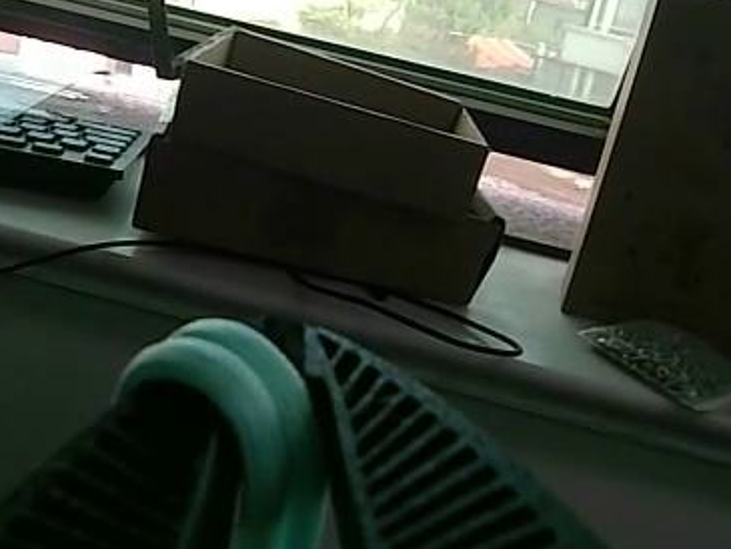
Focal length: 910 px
[INFO] the keyboard at x=17, y=143 distance from the surface at x=389, y=127: 9.0 in
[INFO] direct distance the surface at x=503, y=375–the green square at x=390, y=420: no green square in this image
[INFO] the surface at x=405, y=509 distance from lens: 3.9 in
